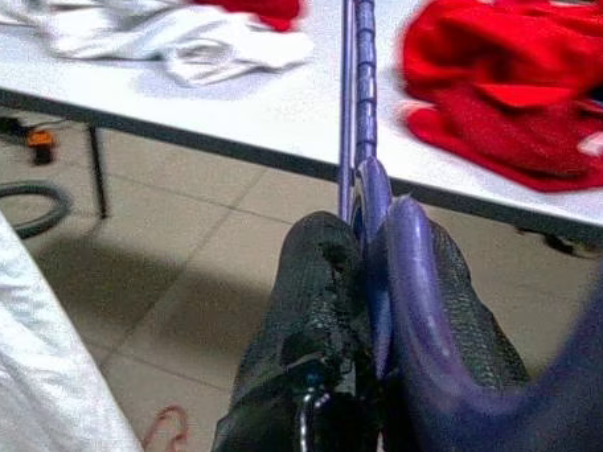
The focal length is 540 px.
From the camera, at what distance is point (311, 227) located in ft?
0.28

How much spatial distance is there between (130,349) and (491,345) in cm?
118.2

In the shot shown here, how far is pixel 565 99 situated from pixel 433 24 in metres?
0.13

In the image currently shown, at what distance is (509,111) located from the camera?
0.37 m

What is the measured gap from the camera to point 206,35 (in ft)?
1.59

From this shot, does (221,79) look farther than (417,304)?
Yes

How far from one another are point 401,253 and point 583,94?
382 millimetres

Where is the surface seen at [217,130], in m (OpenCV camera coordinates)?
(-0.064, -0.073, 0.405)

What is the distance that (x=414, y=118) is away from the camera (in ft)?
1.35

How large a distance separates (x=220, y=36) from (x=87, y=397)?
34.0 cm

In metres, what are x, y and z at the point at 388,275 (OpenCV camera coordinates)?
(0.013, 0.007, 0.078)

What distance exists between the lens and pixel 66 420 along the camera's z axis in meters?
0.47

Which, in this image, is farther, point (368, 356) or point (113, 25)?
point (113, 25)

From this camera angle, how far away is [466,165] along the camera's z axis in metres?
0.38

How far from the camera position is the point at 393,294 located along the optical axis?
0.224 feet

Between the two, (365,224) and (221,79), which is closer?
(365,224)

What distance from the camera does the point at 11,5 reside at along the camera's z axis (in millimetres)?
540

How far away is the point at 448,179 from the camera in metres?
0.37

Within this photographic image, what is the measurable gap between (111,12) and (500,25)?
0.34 meters

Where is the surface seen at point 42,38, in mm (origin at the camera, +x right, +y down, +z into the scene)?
(-252, -183, 521)

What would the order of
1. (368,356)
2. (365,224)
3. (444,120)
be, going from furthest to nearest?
(444,120)
(365,224)
(368,356)

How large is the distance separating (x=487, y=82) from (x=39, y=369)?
1.394 feet

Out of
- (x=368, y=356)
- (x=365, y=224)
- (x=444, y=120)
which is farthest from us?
(x=444, y=120)
